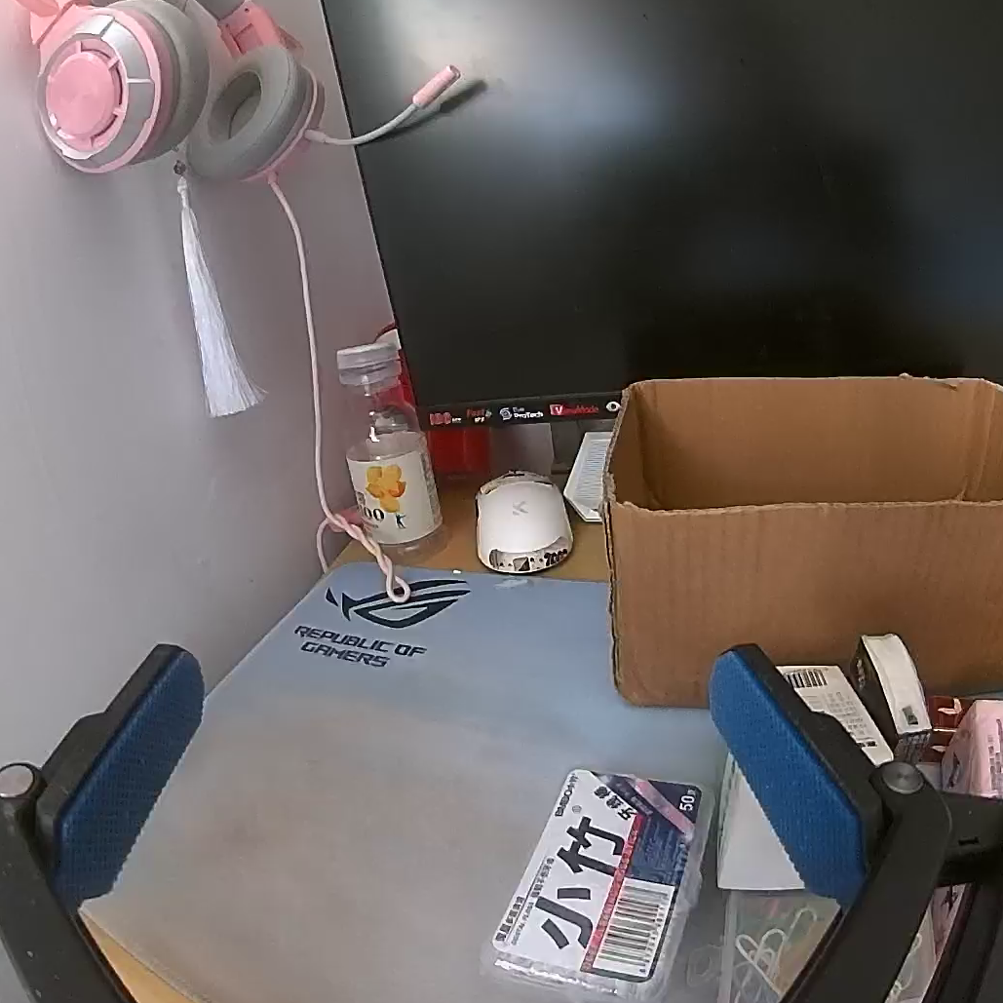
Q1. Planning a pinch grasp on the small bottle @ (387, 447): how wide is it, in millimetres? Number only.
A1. 53

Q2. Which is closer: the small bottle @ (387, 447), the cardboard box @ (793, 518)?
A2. cardboard box

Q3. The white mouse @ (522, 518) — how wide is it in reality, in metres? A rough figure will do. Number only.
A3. 0.06

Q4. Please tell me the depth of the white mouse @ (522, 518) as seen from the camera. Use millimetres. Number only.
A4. 381

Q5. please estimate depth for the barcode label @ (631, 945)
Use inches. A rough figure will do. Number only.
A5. 5

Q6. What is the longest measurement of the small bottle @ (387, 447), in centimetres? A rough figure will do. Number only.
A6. 15

